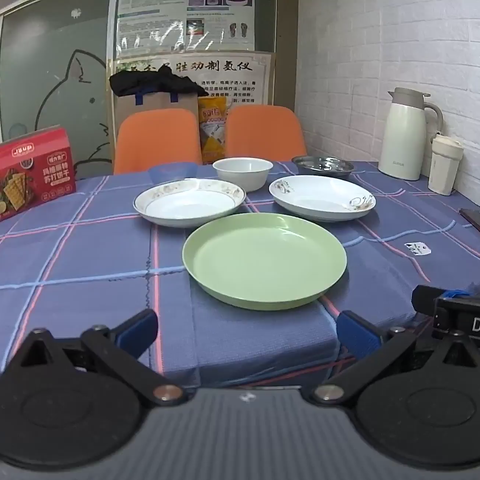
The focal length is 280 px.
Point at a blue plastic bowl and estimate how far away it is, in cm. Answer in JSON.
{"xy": [172, 172], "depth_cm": 47.5}
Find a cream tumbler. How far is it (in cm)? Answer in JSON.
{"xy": [445, 164], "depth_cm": 52.8}
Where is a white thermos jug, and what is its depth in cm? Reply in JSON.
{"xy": [406, 135], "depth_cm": 59.9}
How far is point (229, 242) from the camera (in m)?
0.34
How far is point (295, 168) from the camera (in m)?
0.66
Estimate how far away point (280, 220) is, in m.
0.37
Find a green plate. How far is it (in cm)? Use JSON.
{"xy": [264, 259], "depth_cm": 31.2}
